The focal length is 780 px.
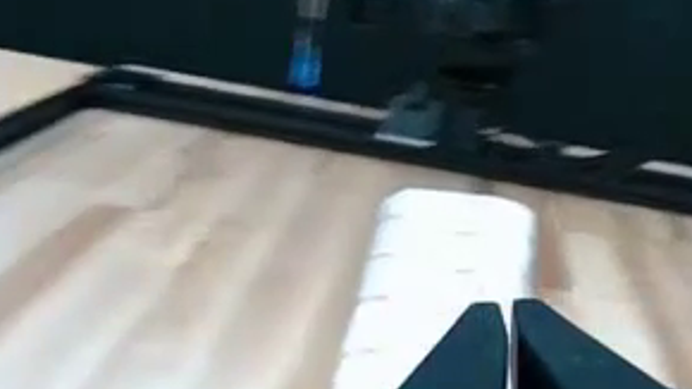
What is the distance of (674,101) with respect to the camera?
1351 millimetres

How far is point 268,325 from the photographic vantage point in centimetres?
45.9

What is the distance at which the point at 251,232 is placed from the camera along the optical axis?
1.890ft

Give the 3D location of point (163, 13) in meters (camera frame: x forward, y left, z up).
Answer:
(1.567, 0.349, 0.353)

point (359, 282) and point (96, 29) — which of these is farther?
point (96, 29)

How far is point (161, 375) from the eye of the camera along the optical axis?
1.313 ft

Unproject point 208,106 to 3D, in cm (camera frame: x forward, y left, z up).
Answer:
(84.0, 14.1, 9.3)

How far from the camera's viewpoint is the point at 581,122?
1399mm

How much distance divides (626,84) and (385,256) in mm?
999

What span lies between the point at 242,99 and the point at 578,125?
771 mm

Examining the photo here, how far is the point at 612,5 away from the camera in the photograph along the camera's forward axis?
1.33 m

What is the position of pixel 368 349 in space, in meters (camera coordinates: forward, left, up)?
(0.415, -0.013, -0.083)

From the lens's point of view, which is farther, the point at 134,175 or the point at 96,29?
the point at 96,29

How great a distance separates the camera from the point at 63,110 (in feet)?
2.56

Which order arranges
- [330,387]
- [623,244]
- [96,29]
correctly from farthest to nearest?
[96,29]
[623,244]
[330,387]

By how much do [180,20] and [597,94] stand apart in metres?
0.82

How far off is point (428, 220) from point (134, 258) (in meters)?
0.21

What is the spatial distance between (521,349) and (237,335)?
0.37 meters

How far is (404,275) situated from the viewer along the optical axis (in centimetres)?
50.1

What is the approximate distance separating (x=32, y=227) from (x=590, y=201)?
0.49 meters

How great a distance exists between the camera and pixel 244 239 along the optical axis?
0.56m

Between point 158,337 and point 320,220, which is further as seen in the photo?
point 320,220

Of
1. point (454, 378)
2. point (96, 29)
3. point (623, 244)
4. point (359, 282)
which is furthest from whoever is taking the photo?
point (96, 29)
